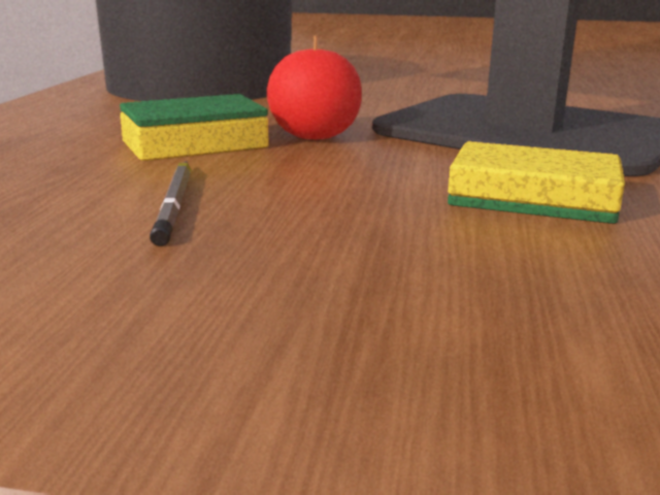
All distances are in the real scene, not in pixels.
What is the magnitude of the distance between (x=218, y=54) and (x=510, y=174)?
368 millimetres

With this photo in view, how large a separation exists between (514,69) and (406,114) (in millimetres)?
96

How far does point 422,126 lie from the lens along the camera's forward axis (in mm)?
581

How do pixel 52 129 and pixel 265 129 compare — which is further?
pixel 52 129

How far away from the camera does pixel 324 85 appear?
1.757 ft

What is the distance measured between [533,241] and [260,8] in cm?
41.9

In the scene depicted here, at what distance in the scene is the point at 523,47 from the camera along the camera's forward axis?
0.56m

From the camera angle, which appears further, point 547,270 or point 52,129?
point 52,129

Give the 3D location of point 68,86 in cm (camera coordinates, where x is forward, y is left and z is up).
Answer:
(77.9, 27.7, 17.1)

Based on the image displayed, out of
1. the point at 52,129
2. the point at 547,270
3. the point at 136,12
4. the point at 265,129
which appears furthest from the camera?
the point at 136,12

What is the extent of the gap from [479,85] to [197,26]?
1.050 ft

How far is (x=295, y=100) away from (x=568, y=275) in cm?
26.6

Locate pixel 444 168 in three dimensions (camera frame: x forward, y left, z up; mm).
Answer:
(507, -78, 54)

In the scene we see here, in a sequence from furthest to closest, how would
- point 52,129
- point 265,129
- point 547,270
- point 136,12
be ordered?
point 136,12, point 52,129, point 265,129, point 547,270

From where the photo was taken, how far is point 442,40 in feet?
3.94

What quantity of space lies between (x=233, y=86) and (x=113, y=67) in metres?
0.12

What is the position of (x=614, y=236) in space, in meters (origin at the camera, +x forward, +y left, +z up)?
(0.392, -0.149, 0.006)

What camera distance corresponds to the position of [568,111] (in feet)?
2.10

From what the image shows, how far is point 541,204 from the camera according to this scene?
41.8 cm

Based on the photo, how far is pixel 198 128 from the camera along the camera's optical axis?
520 mm

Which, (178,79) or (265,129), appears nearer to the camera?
(265,129)

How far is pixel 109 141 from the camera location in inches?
22.12

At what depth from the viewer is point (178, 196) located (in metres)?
0.42
